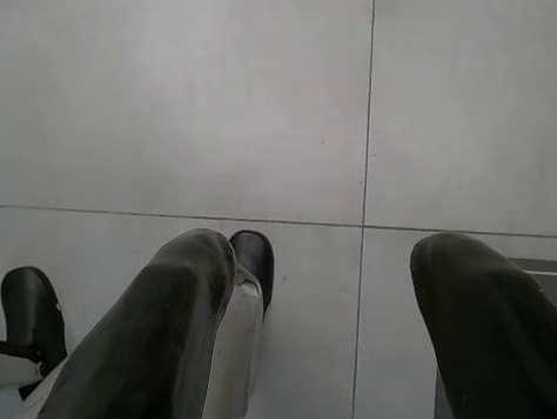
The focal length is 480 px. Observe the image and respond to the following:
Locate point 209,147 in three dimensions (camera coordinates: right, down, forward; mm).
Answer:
(-94, -85, 652)

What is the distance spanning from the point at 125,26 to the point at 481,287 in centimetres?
67.4

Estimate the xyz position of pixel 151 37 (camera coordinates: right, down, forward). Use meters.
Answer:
(-0.174, -0.236, 0.645)

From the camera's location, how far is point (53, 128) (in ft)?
2.153

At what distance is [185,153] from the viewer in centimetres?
65.4

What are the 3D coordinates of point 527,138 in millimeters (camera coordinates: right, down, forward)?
(336, -96, 631)

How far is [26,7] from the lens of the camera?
0.651 meters

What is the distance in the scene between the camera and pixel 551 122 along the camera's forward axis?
0.629 metres

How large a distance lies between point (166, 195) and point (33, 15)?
1.015 feet

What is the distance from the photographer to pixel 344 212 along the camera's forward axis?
25.31 inches

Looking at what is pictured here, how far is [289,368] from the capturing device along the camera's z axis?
65.1 cm

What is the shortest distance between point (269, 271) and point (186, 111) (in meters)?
0.246

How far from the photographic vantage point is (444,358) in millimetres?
89

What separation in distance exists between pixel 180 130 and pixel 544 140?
1.623 feet

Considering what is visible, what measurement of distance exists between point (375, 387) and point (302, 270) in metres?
0.190

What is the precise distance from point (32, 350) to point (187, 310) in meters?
0.647

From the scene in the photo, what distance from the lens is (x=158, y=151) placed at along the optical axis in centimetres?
65.6

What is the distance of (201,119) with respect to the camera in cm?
64.8
